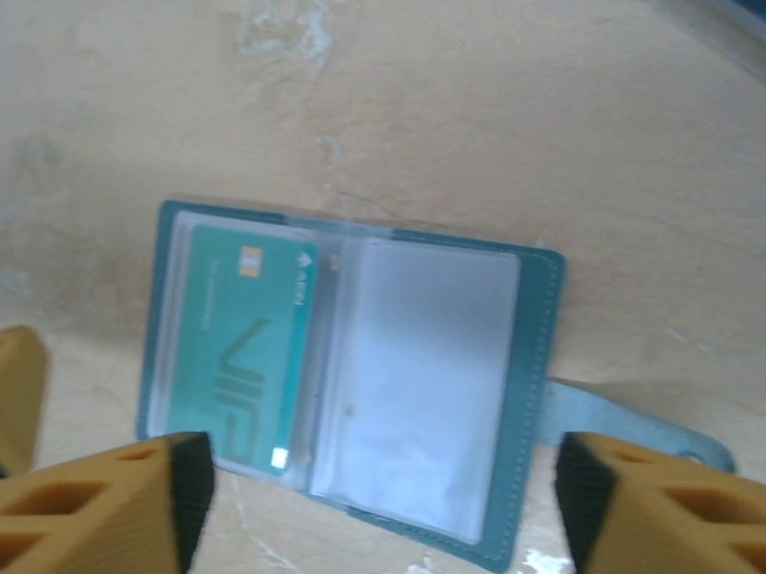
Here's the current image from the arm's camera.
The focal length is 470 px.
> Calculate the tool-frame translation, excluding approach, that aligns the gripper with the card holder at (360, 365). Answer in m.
The gripper should go 0.008 meters left and 0.027 meters down.
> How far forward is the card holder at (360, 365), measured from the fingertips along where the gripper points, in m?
0.065 meters along the approach axis.
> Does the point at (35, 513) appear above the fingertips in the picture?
No.
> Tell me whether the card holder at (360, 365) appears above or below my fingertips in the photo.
In the photo, the card holder at (360, 365) is above the fingertips.
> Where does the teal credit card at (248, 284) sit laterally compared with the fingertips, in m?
My estimate is 0.050 meters left.
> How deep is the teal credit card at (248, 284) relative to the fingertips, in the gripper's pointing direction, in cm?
Around 8.5 centimeters to go.
